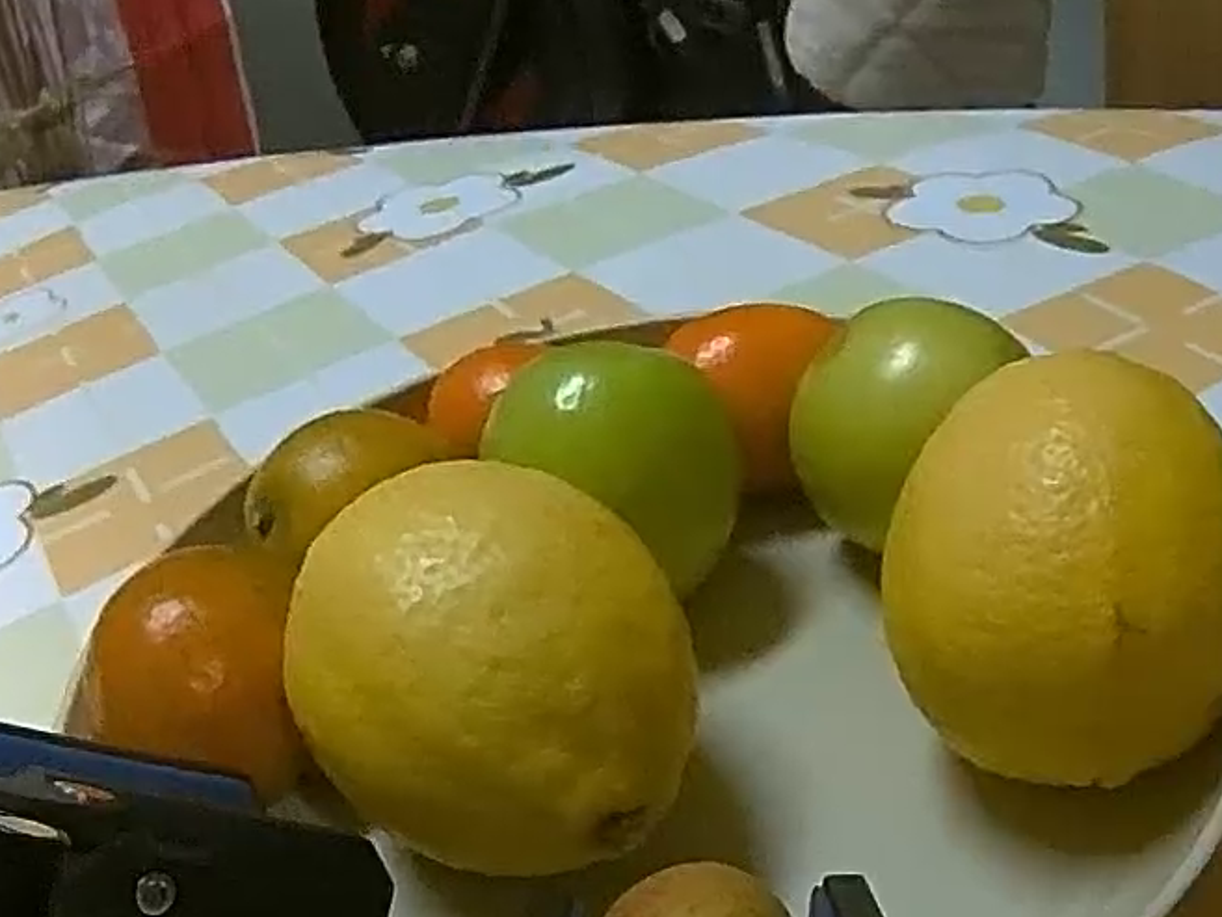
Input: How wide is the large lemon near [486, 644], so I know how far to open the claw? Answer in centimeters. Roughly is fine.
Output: Best guess: 6 centimeters.
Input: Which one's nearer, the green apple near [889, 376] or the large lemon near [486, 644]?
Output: Going with the large lemon.
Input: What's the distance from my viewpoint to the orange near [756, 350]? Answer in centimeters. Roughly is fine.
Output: Roughly 26 centimeters from the viewpoint.
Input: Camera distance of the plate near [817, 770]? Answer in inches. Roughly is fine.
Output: Maybe 8 inches.
